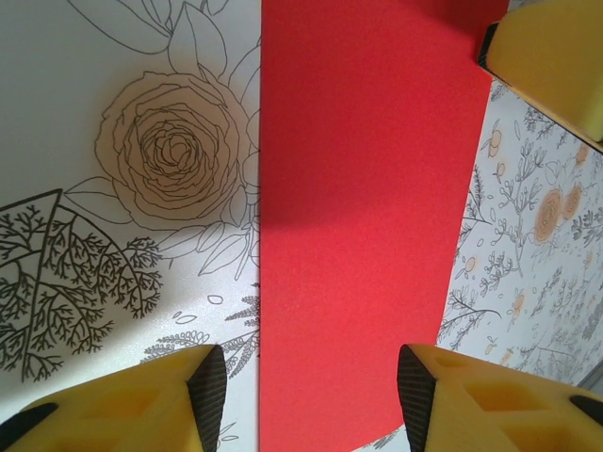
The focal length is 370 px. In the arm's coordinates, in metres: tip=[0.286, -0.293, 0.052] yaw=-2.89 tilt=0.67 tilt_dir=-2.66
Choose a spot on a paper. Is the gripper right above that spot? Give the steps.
Paper: at (130, 98)
Where the gripper would land: (243, 305)
Gap right in the image ≈ -0.026 m
Gap up in the image ≈ 0.064 m
Image right, in the arm's axes = (cos(yaw), sin(yaw)) = (cos(-2.89), sin(-2.89)) = (-0.969, -0.249)
Image up, in the arm's axes = (-sin(yaw), cos(yaw)) = (0.249, -0.969)
Move = gap right * image right + gap up * image up = -0.026 * (-0.969, -0.249) + 0.064 * (0.249, -0.969) = (0.041, -0.056) m
New position = tip + move = (0.286, -0.293) + (0.041, -0.056) = (0.327, -0.349) m
Length of the move = sqrt(0.041^2 + (-0.056)^2) = 0.069 m
Lined up (within 0.02 m)? 0.069 >= 0.02, so no
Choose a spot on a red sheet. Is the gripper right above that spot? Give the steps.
Red sheet: at (375, 88)
Where the gripper would land: (243, 305)
Gap right in the image ≈ 0.053 m
Gap up in the image ≈ 0.068 m
Image right, in the arm's axes = (cos(yaw), sin(yaw)) = (cos(-2.89), sin(-2.89)) = (-0.969, -0.249)
Image up, in the arm's axes = (-sin(yaw), cos(yaw)) = (0.249, -0.969)
Move = gap right * image right + gap up * image up = 0.053 * (-0.969, -0.249) + 0.068 * (0.249, -0.969) = (-0.034, -0.079) m
New position = tip + move = (0.286, -0.293) + (-0.034, -0.079) = (0.252, -0.372) m
Length of the move = sqrt((-0.034)^2 + (-0.079)^2) = 0.086 m
Lined up (within 0.02 m)? 0.086 >= 0.02, so no
